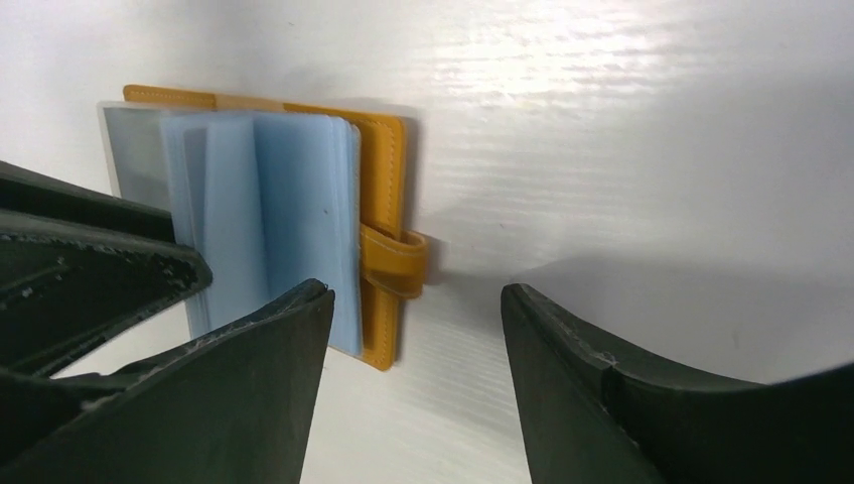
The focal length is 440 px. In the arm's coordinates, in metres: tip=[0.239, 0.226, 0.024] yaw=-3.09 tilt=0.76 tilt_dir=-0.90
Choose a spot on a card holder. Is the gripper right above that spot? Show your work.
Card holder: at (393, 247)
Where the gripper would land: (443, 275)
Gap right in the picture ≈ -0.014 m
Gap up in the picture ≈ 0.013 m
Picture right, in the arm's axes = (cos(yaw), sin(yaw)) = (cos(-3.09), sin(-3.09)) = (-0.999, -0.052)
Picture up, in the arm's axes = (-sin(yaw), cos(yaw)) = (0.052, -0.999)
Move = gap right * picture right + gap up * picture up = -0.014 * (-0.999, -0.052) + 0.013 * (0.052, -0.999) = (0.015, -0.012) m
New position = tip + move = (0.239, 0.226) + (0.015, -0.012) = (0.254, 0.214) m
Distance to move = sqrt(0.015^2 + (-0.012)^2) = 0.019 m
Lined up (within 0.02 m)? 0.019 < 0.02, so yes
